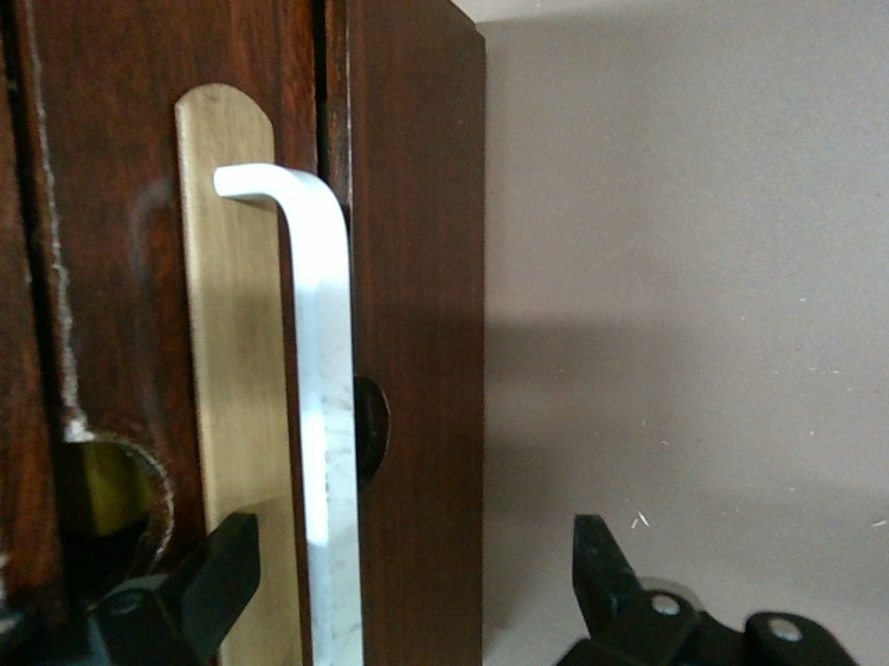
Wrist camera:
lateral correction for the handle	Left
